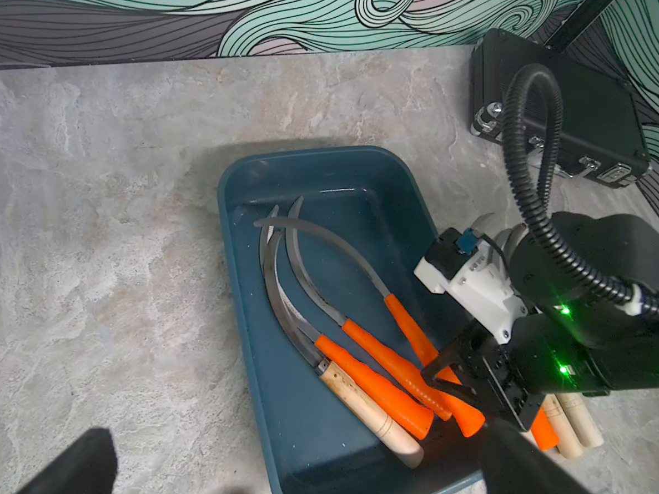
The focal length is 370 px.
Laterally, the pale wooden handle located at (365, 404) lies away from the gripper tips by 70 millimetres to the right.
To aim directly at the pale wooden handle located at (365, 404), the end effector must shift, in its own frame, down.
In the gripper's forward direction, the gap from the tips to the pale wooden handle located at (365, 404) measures 207 millimetres.
